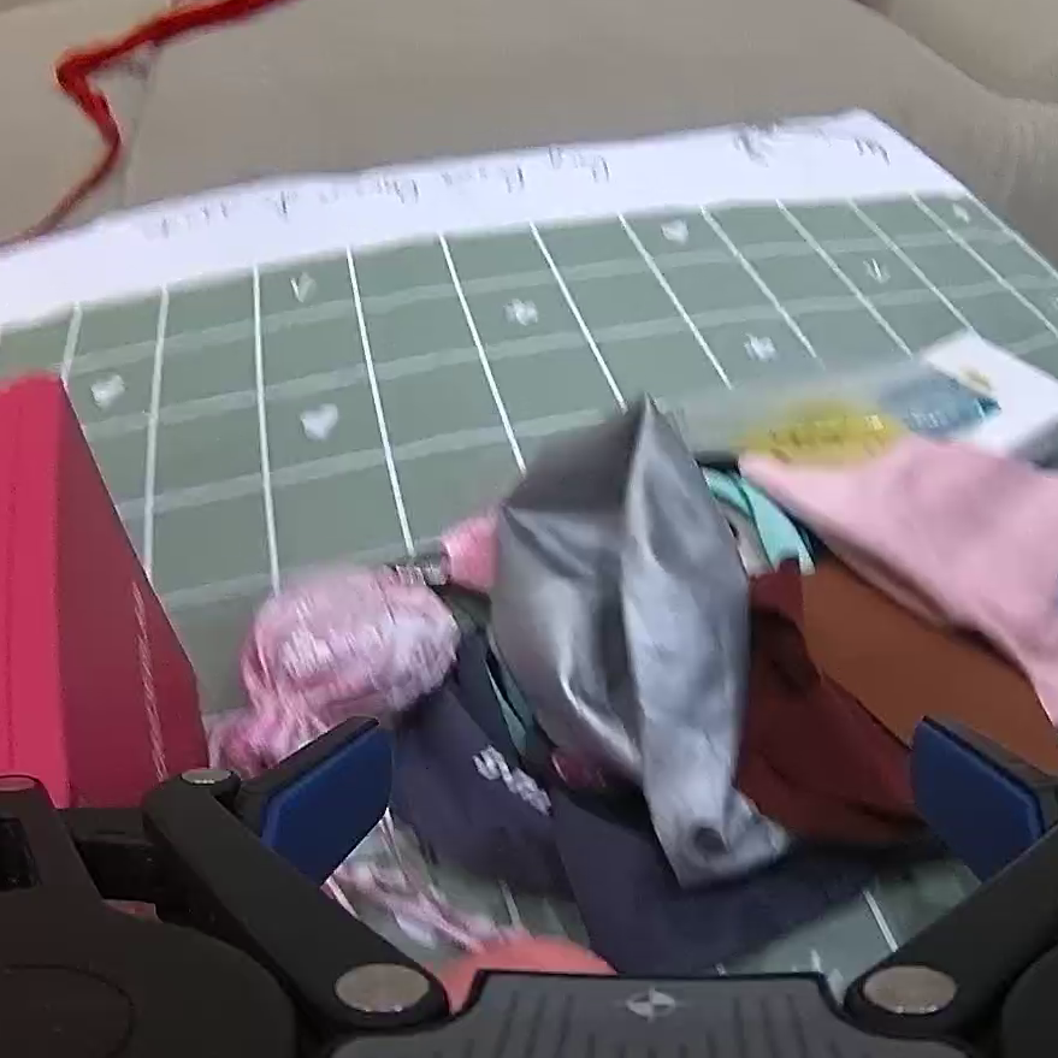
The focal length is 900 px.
- From this photo, how wide is the grey cloth seen at (x=621, y=581)? [centimetres]
- approximately 5.8cm
- What's the range from the camera to the grey cloth seen at (x=621, y=581)? [centimetres]
- approximately 20.7cm
